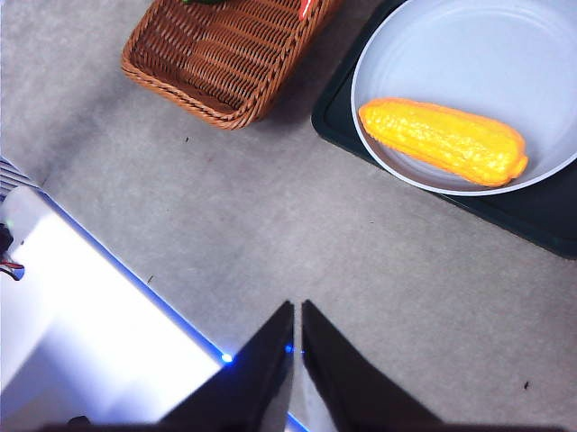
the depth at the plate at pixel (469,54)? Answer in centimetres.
36.0 centimetres.
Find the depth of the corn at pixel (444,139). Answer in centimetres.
31.1 centimetres.
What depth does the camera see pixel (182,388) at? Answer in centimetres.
37.4 centimetres.
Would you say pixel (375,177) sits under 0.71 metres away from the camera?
Yes.
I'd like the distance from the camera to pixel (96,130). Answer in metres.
0.516 metres.
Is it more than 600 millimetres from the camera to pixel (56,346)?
No.
